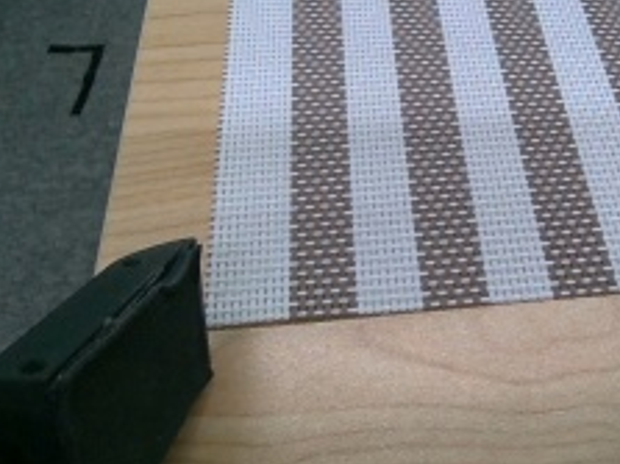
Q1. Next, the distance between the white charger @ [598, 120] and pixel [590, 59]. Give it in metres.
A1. I can't find the white charger in this picture.

